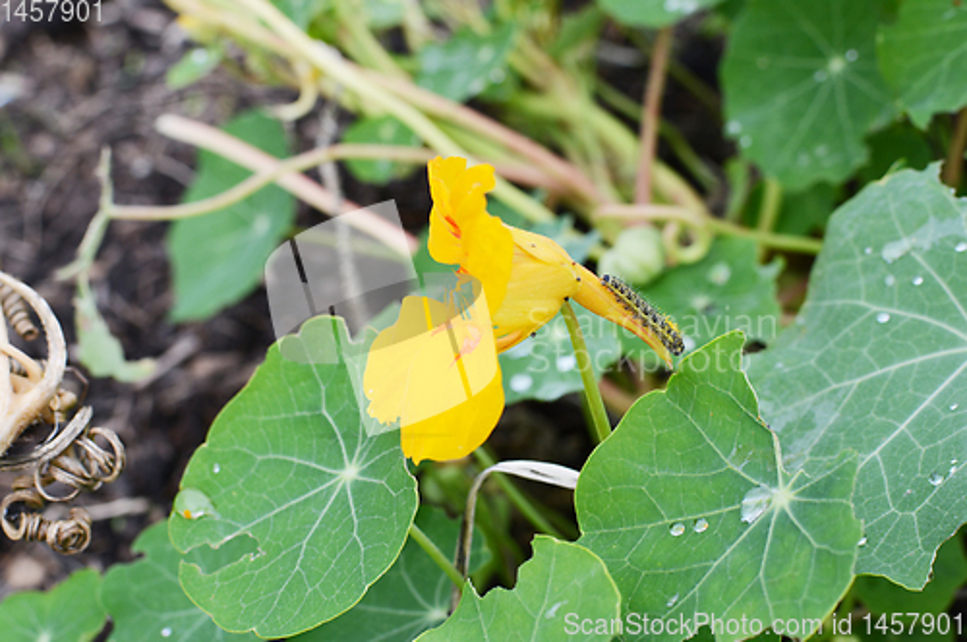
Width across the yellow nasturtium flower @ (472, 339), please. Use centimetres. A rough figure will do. 5 centimetres
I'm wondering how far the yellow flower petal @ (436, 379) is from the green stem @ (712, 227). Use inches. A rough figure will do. 6 inches
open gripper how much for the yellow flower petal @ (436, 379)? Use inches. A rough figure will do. 1 inch
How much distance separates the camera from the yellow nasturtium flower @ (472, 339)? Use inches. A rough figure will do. 7 inches
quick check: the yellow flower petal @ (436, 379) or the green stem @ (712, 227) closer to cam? the yellow flower petal
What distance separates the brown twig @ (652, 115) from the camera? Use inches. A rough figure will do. 12 inches
